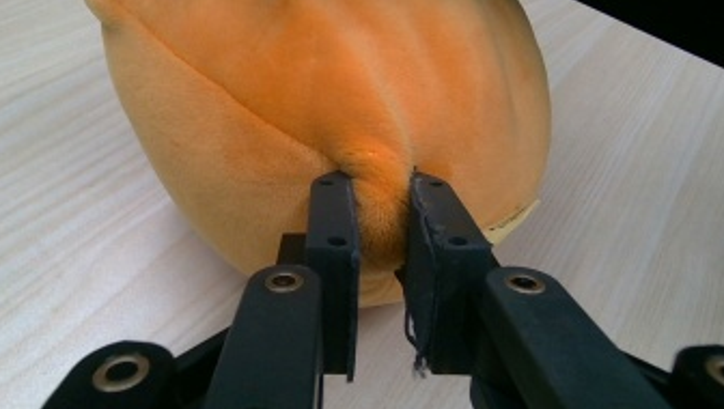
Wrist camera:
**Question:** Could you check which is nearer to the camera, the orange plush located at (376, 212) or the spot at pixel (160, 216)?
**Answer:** The orange plush located at (376, 212) is nearer.

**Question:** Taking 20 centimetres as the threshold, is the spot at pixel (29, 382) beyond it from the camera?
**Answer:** no

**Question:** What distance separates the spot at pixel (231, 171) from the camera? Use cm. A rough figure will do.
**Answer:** 10 centimetres, roughly.

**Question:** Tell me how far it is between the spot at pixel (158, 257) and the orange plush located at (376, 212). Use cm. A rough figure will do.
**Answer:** Estimated: 11 centimetres.

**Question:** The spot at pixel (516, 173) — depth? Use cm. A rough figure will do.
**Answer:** 12 centimetres from the camera.

